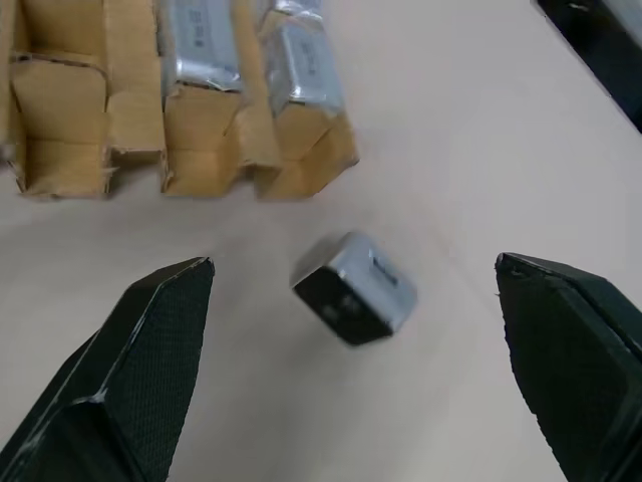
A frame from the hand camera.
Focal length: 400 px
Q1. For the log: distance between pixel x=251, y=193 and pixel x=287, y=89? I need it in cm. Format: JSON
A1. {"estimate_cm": 5}

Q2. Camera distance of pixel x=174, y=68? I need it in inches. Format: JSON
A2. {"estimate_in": 6}

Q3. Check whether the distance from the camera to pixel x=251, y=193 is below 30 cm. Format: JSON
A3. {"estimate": true}

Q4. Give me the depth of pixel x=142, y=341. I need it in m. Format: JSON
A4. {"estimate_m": 0.06}

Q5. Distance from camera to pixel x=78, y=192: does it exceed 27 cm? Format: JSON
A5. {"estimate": false}

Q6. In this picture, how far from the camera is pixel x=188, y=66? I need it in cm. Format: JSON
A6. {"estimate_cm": 14}

